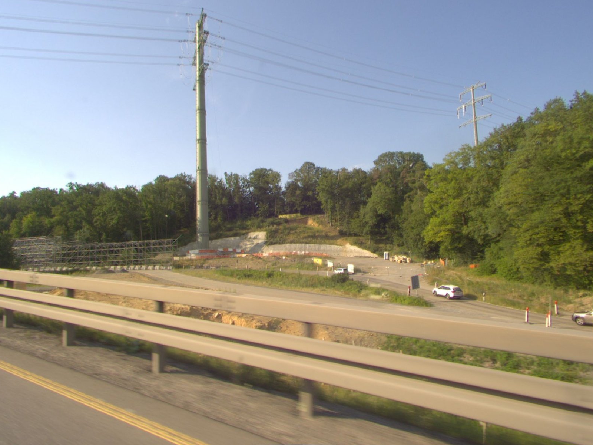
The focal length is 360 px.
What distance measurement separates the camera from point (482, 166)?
66.8 m

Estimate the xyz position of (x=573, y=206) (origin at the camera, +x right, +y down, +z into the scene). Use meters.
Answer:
(29.79, -1.63, 39.43)

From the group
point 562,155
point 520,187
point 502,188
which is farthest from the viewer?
point 502,188

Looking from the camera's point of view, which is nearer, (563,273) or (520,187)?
(563,273)

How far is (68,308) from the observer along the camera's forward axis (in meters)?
36.7

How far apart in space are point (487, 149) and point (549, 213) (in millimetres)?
24453

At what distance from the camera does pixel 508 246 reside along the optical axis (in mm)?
48308

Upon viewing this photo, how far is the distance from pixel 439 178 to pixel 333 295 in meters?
37.0

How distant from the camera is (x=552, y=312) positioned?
38320 mm

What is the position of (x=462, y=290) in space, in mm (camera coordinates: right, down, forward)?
(21631, 8475, 47356)

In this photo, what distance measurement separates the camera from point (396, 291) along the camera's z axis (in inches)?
2035

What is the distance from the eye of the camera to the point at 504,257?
51.6 m

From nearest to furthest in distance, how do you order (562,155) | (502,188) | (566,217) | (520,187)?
(562,155), (566,217), (520,187), (502,188)

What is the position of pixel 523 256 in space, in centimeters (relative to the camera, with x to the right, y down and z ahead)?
(2796, 400, 4490)

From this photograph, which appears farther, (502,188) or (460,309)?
(502,188)

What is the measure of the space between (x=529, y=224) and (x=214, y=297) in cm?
3954

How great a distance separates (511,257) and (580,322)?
52.9ft

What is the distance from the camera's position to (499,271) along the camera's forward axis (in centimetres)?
5706

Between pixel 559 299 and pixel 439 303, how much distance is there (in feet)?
44.0

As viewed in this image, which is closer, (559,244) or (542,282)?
(559,244)

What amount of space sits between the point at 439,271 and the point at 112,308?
5703 cm

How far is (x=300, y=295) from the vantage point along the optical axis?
52.0 meters

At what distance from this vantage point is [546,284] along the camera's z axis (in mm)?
47629
